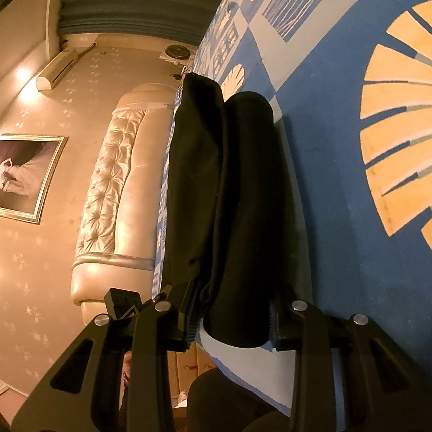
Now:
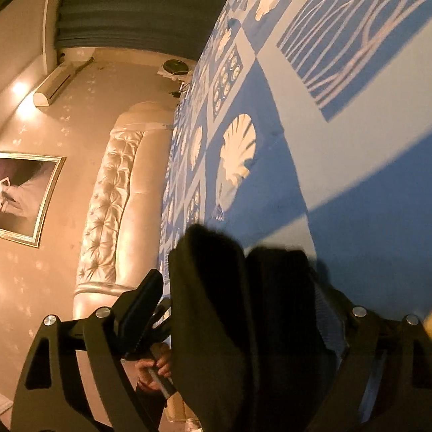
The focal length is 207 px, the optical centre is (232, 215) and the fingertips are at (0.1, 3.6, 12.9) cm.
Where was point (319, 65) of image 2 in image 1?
[285, 18]
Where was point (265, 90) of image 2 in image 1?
[252, 44]
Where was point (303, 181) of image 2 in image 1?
[272, 79]
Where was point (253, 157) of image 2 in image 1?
[242, 84]
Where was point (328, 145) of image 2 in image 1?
[286, 54]
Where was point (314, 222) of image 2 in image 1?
[279, 95]
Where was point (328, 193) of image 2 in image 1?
[287, 76]
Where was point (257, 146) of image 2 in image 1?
[245, 78]
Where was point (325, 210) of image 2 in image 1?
[285, 85]
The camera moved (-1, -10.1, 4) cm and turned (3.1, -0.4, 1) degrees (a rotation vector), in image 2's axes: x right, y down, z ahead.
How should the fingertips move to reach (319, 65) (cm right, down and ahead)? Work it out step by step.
Match in image 1: (285, 18)
Lens distortion: too large to triangulate
Depth ≈ 11.7 cm
Right of the camera ≈ 6.7 cm
Down from the camera ≈ -11.5 cm
From the fingertips = (right, down, depth) − fingertips = (6.7, -11.5, 11.7) − (0.1, 3.6, 12.9) = (6.6, -15.1, -1.2) cm
Between the fingers? no
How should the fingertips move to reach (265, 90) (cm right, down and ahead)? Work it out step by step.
Match in image 1: (252, 44)
Lens distortion: too large to triangulate
Depth ≈ 19.8 cm
Right of the camera ≈ 3.7 cm
Down from the camera ≈ -13.9 cm
From the fingertips = (right, down, depth) − fingertips = (3.7, -13.9, 19.8) − (0.1, 3.6, 12.9) = (3.6, -17.5, 6.9) cm
Between the fingers? no
